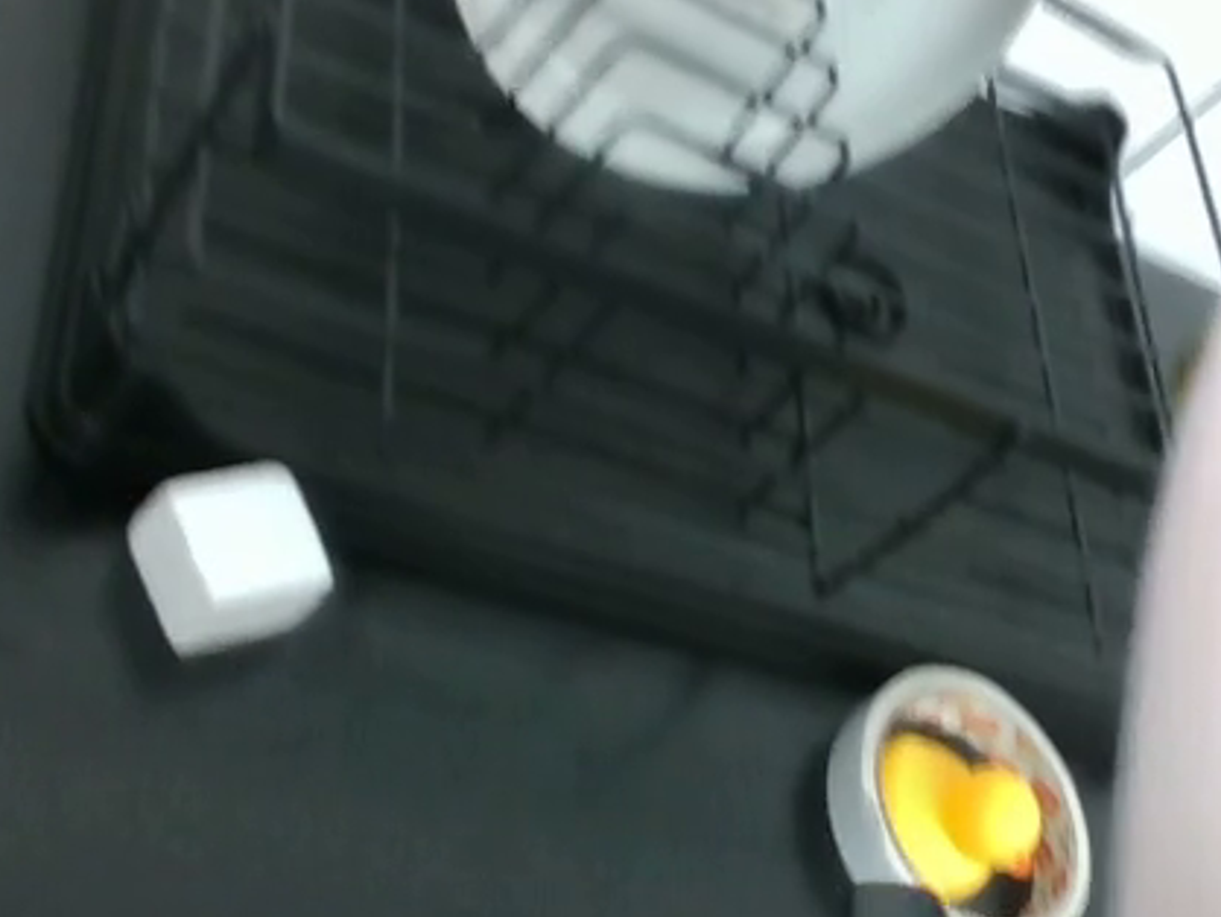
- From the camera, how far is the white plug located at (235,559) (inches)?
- around 17.4 inches
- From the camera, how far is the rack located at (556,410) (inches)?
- around 21.6 inches
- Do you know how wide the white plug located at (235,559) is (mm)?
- around 45 millimetres
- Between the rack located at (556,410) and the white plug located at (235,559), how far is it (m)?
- around 0.136 metres
